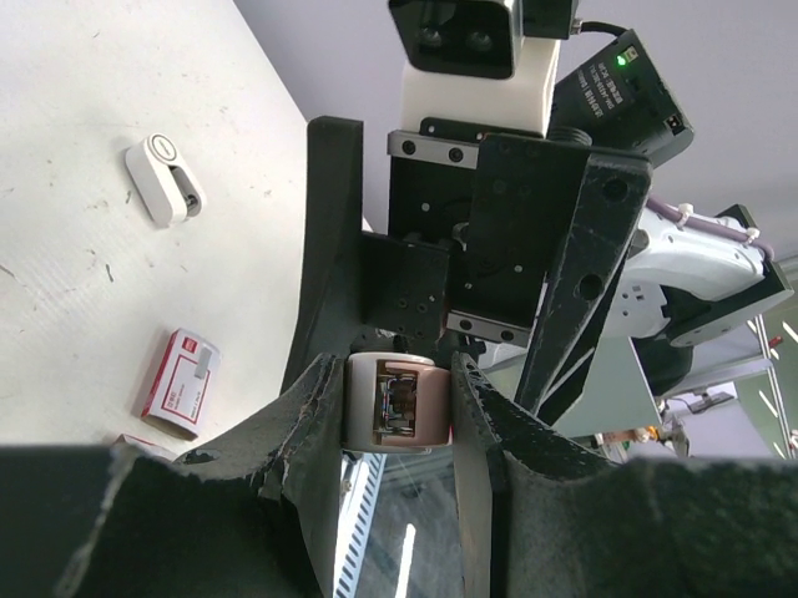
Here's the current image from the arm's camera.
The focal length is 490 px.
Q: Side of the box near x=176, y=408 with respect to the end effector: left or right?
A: I'd say left.
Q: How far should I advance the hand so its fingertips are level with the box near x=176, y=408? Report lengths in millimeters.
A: 65 millimeters.
